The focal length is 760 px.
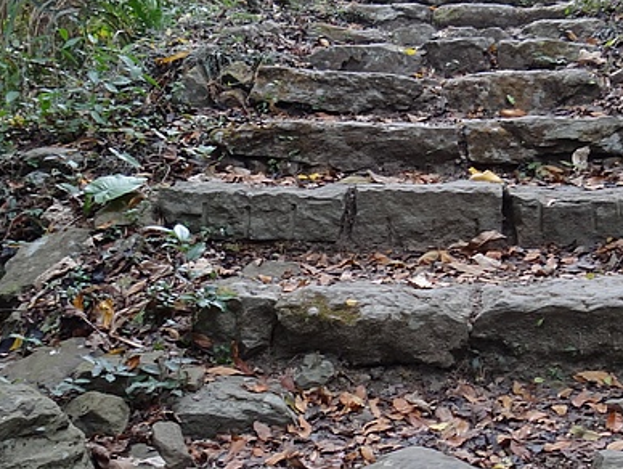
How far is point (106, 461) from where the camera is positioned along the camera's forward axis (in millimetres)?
2109

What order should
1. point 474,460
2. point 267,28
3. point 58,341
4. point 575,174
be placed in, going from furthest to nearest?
point 267,28 > point 575,174 > point 58,341 > point 474,460

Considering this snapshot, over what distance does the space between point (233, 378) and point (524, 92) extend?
7.48 ft

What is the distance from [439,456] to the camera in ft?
6.69

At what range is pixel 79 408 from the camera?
7.38 ft

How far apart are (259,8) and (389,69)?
112 cm

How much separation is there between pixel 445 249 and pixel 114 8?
8.00 feet

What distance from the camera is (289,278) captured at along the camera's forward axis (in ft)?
9.23

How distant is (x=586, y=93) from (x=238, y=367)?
2.39 meters

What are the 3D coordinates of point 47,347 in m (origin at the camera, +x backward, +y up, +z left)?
(-2.53, -0.33, 0.79)

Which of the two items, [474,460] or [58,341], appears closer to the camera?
[474,460]

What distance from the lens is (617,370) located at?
7.62ft

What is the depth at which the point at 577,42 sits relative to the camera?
4.32 meters

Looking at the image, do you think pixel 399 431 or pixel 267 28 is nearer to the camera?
pixel 399 431

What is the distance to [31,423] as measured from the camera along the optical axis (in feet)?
6.52

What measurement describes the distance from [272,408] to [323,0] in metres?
3.66

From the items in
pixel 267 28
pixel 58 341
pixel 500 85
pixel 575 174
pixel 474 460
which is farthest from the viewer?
pixel 267 28

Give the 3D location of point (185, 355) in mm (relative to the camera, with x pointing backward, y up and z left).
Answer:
(-2493, -361, 374)

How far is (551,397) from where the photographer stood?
2.28 m

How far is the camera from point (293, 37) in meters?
4.66

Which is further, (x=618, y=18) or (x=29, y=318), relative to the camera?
(x=618, y=18)

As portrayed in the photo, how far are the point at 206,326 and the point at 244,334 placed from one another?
0.42 feet

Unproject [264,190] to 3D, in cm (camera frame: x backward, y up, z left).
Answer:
(-309, 18, 18)
